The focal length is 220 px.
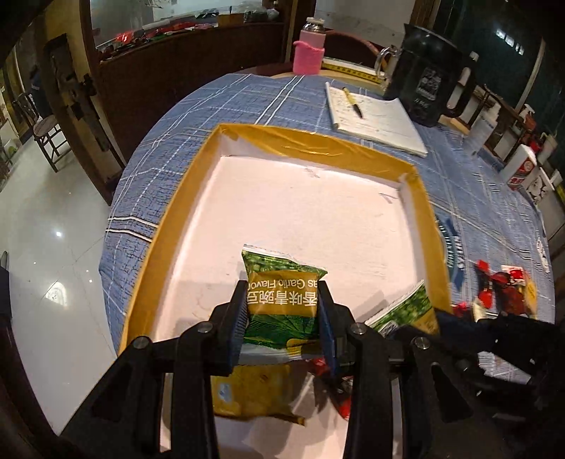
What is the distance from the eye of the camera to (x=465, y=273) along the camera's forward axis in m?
0.193

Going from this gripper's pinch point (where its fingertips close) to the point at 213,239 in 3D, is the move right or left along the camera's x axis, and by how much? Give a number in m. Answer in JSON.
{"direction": "left", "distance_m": 0.057}

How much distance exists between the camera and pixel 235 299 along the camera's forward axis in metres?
0.099

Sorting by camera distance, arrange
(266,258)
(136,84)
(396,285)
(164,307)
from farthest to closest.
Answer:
1. (136,84)
2. (396,285)
3. (164,307)
4. (266,258)

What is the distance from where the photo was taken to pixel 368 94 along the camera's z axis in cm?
41.2

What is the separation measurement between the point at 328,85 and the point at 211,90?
10.08 inches

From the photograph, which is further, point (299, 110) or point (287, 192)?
point (299, 110)

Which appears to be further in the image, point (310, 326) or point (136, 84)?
point (136, 84)

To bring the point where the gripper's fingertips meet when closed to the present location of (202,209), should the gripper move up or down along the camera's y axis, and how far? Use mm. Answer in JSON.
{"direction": "up", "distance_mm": 56}

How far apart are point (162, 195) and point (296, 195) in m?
0.139

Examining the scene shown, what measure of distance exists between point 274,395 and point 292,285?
70mm

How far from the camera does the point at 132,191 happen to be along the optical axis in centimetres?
21.7

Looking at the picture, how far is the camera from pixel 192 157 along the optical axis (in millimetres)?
232

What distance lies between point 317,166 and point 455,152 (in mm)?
392

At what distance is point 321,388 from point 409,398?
0.095 meters

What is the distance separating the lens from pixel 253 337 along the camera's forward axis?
10.1 centimetres

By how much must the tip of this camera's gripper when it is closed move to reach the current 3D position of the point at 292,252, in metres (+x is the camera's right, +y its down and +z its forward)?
(0.010, -0.018, 0.051)

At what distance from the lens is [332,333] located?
0.254 ft

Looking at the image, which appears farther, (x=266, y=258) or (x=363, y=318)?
(x=363, y=318)

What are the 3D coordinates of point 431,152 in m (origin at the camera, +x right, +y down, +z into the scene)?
(0.286, -0.152, 0.318)

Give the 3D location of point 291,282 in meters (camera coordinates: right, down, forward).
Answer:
(0.006, 0.026, 0.110)

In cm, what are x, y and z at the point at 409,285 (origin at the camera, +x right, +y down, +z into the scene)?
(12.2, 5.0, 17.6)

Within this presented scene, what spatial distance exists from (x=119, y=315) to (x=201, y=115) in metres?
0.291

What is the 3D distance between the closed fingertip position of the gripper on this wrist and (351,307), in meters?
0.071

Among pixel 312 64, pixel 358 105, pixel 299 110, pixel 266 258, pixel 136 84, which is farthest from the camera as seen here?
pixel 136 84

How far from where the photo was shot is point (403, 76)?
0.328 m

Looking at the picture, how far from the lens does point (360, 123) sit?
31.1cm
